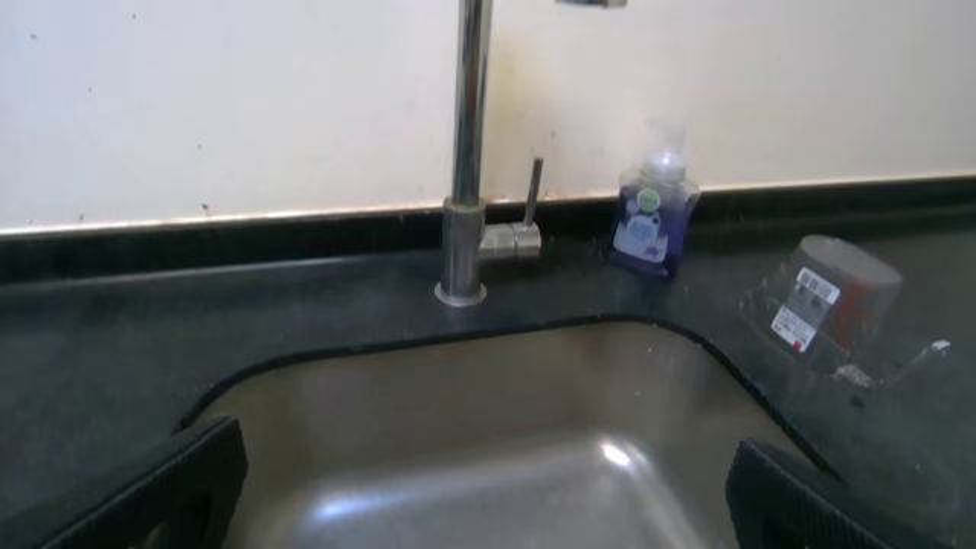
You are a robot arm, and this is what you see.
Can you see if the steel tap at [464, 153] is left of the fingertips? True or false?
True

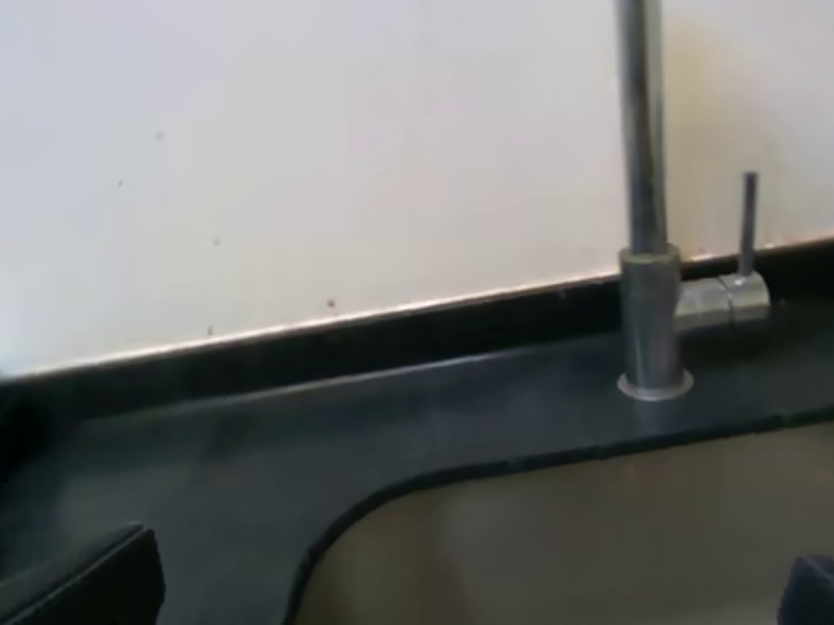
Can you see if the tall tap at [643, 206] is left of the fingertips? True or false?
False

